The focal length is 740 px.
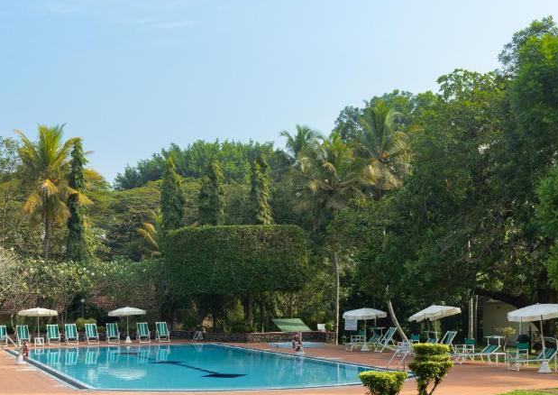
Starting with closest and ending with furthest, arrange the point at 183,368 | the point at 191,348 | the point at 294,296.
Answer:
the point at 183,368 → the point at 191,348 → the point at 294,296

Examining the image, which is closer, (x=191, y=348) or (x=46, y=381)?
(x=46, y=381)

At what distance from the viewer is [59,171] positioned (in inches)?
1492

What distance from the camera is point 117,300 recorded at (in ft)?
114

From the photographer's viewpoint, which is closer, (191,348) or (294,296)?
(191,348)

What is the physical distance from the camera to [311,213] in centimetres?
3432

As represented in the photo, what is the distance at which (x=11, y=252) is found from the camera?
1285 inches

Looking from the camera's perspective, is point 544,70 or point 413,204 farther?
point 413,204

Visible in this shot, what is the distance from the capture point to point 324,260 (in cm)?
3293

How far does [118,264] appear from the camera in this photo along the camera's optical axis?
34910mm

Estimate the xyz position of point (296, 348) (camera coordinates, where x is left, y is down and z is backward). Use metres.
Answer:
(-0.61, 5.36, -26.07)

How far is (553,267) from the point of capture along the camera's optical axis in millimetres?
19002

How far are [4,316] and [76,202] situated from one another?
659 cm

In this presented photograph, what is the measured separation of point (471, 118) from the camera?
22887 mm

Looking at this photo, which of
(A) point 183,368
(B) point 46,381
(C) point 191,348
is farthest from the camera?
(C) point 191,348

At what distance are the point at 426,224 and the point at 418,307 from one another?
25.9 feet

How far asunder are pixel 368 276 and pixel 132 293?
43.9 feet

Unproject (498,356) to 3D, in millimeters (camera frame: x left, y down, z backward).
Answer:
(-7157, 5199, -24024)

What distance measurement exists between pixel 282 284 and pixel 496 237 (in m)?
12.4

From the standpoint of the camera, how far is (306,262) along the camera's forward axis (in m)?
32.5

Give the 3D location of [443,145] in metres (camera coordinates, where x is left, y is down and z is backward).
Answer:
(-5.00, -1.57, -22.84)

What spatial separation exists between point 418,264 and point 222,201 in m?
16.2

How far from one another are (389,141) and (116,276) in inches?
555
